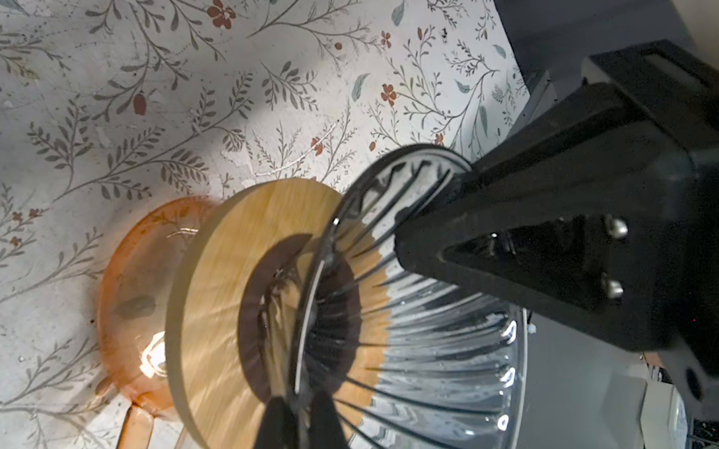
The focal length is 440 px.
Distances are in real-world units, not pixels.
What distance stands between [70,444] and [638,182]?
0.234 metres

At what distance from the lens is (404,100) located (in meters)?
0.392

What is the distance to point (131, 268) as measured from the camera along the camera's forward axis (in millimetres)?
209

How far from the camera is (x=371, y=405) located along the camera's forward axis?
0.179m

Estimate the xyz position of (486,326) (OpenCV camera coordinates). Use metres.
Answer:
(0.048, 0.036, 0.191)

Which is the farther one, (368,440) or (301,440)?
(368,440)

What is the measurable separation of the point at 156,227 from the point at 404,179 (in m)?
0.139

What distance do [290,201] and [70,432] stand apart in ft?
0.472

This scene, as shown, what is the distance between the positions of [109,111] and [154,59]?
3.9 centimetres

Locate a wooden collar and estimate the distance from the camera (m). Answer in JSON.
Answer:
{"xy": [218, 306], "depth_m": 0.142}

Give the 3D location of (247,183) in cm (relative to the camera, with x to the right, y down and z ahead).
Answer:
(-7.0, -2.4, 26.7)

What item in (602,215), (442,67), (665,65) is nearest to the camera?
(602,215)

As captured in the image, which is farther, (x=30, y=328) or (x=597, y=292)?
(x=30, y=328)

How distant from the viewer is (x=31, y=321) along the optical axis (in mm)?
182

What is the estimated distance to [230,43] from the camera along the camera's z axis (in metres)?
0.260

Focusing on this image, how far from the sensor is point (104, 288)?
0.671ft

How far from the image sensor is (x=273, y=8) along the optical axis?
28.7cm

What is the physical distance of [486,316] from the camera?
0.627ft
